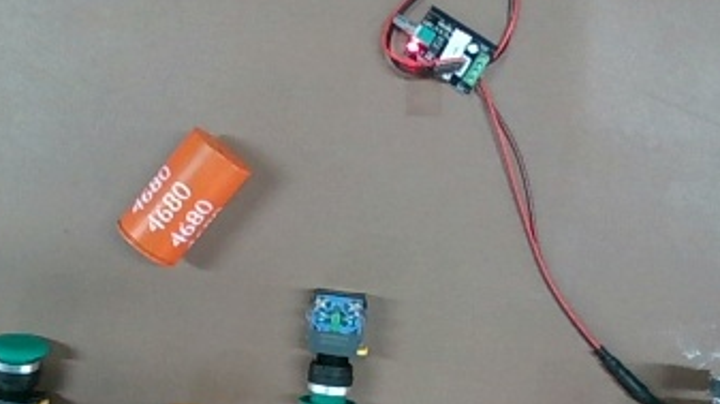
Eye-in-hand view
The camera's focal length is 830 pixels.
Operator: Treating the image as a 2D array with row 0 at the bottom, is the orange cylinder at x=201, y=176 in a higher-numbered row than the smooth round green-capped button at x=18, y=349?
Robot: yes
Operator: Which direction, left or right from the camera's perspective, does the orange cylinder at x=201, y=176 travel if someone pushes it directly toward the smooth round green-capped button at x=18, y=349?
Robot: left
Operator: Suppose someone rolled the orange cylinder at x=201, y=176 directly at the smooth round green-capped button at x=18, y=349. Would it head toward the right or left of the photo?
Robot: left
